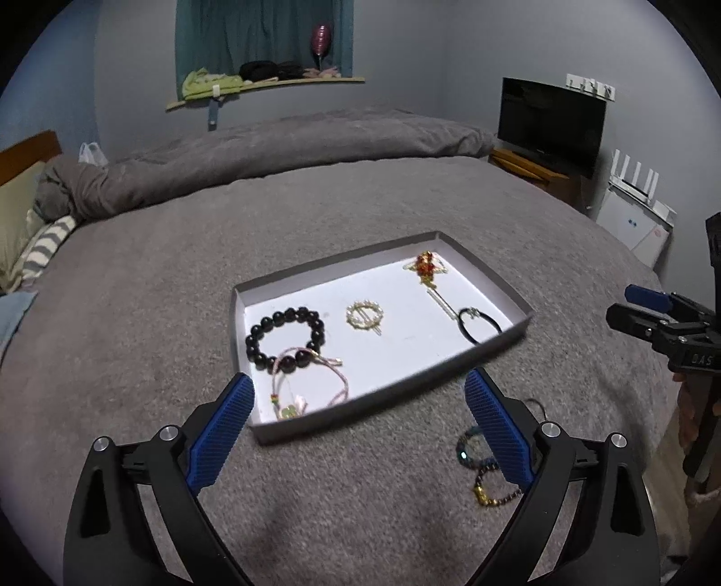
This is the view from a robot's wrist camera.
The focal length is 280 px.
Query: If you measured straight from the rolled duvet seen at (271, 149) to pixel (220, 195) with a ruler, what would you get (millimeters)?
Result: 209 mm
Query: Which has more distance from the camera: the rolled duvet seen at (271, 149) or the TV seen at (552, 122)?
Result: the TV
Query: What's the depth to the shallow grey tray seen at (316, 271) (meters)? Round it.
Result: 0.34 m
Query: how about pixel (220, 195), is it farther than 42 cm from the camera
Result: yes
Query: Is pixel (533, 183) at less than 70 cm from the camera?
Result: no
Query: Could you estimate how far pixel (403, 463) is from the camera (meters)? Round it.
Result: 0.18 m
